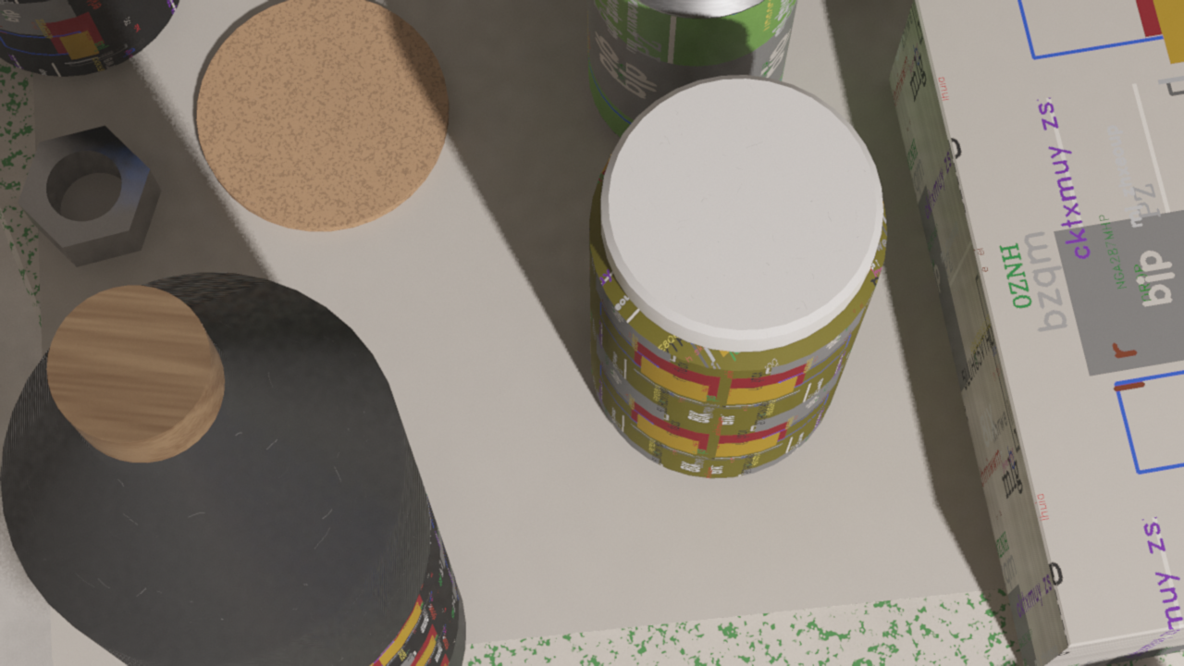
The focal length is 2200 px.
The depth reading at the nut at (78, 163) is 73.5 cm.
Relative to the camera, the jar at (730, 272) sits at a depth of 57.5 cm.
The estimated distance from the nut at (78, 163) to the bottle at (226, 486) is 33.2 cm.
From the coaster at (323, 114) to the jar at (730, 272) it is 22.3 cm.
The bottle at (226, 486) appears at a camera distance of 43.1 cm.
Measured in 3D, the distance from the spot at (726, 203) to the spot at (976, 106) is 13.6 cm.
